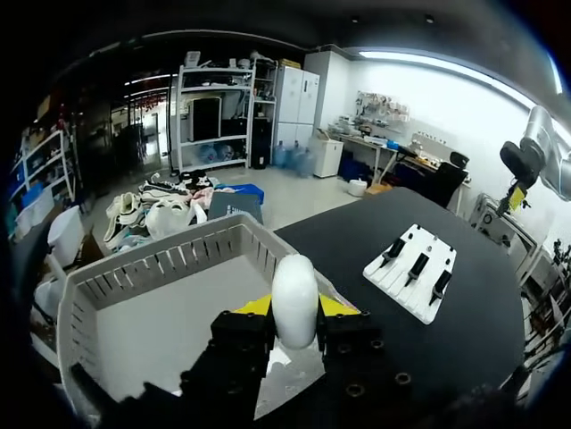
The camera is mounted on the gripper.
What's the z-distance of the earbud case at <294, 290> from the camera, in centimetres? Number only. 9.3
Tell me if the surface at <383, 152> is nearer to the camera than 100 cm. no
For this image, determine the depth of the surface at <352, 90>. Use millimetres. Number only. 3076
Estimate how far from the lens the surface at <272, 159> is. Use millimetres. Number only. 3216
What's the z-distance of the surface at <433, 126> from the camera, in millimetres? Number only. 2173
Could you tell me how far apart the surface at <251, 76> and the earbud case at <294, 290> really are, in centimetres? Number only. 326.6
